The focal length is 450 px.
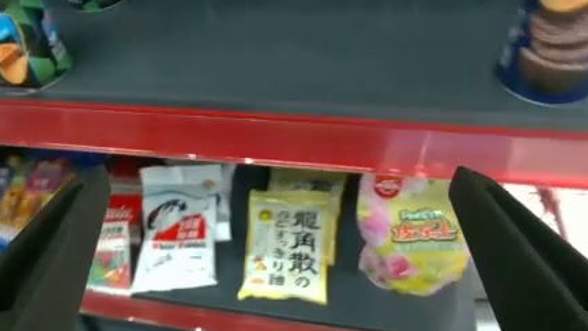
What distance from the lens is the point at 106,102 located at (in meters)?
0.34

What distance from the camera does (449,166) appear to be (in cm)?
32.8

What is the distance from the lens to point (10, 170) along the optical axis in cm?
83.1

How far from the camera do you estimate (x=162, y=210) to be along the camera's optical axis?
0.72 metres

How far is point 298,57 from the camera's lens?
36.6 cm

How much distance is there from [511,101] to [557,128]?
0.106 ft

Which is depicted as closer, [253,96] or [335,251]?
[253,96]

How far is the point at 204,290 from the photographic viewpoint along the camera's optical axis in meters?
0.68

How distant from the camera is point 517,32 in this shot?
309mm

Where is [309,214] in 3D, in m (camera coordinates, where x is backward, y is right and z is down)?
(-0.734, 0.023, 0.081)

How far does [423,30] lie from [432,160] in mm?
120

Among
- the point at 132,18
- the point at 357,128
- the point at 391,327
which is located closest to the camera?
the point at 357,128

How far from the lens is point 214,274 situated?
2.272 feet

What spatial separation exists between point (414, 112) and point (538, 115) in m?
0.08

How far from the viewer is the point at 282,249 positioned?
0.69m

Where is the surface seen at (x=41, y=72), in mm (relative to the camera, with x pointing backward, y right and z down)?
(-348, -205, -76)

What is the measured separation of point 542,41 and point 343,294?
46.9cm

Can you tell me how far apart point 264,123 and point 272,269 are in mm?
396

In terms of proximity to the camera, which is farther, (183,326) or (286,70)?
(183,326)

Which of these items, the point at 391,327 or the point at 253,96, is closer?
the point at 253,96

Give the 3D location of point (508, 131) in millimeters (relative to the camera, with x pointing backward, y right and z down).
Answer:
(-314, 139, -22)

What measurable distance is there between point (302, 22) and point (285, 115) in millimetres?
117

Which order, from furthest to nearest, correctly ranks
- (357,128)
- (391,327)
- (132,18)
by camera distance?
(391,327) → (132,18) → (357,128)
